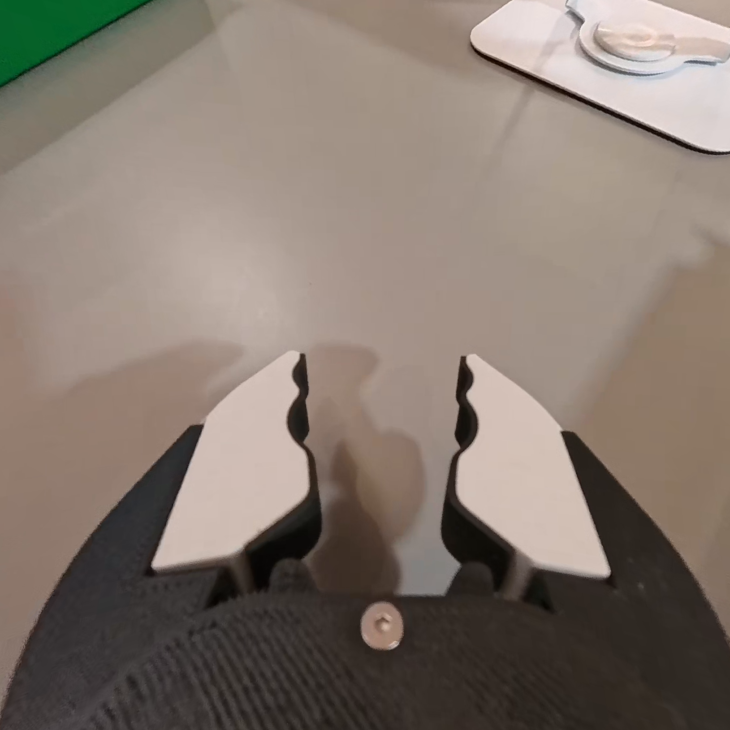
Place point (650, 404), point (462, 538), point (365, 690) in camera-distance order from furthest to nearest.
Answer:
point (650, 404), point (462, 538), point (365, 690)

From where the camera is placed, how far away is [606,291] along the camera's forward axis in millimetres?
197

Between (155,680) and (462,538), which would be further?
(462,538)

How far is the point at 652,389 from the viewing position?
171 millimetres

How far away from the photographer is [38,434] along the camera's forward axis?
0.174 m

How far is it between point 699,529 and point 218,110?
378 millimetres

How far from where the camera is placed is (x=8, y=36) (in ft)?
0.912

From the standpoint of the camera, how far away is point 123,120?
0.272 metres

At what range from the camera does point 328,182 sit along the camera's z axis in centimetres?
24.1

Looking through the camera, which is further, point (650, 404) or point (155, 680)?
point (650, 404)

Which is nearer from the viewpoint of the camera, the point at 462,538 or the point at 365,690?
the point at 365,690

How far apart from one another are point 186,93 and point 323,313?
22.4 centimetres

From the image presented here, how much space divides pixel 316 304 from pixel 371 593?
0.140 meters

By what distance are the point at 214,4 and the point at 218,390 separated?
37.3 cm

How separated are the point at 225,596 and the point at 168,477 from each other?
0.030 metres

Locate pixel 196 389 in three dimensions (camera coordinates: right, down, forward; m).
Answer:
(-0.081, 0.013, 0.181)

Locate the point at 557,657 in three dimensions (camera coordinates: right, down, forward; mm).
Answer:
(26, 39, 45)

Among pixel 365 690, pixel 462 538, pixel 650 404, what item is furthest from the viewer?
pixel 650 404

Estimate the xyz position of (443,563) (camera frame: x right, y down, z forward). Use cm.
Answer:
(3.3, 8.2, 14.3)

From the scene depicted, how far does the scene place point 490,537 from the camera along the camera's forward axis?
0.212 feet

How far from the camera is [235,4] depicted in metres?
0.340

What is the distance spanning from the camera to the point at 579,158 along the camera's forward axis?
24.4 cm

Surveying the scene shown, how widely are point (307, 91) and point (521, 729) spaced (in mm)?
353
